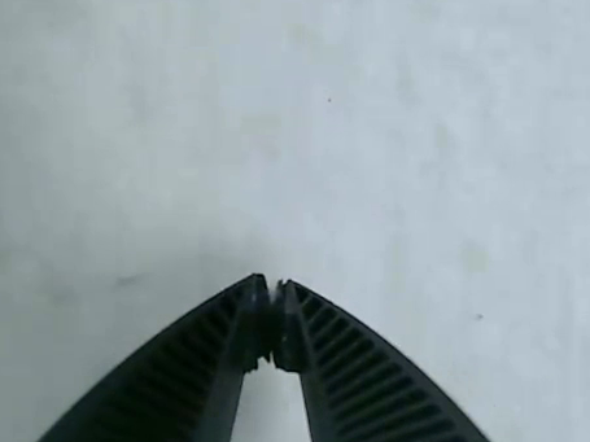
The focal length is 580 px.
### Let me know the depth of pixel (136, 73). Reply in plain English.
The estimated depth of pixel (136, 73) from the camera is 16.3 cm.

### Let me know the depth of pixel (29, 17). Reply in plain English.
The estimated depth of pixel (29, 17) from the camera is 16.0 cm.

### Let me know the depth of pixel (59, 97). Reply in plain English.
The estimated depth of pixel (59, 97) from the camera is 16.0 cm.

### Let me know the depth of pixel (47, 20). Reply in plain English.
The estimated depth of pixel (47, 20) from the camera is 16.1 cm.

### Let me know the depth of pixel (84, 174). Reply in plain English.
The estimated depth of pixel (84, 174) from the camera is 16.1 cm.

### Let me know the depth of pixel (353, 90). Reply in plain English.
The estimated depth of pixel (353, 90) from the camera is 17.2 cm.

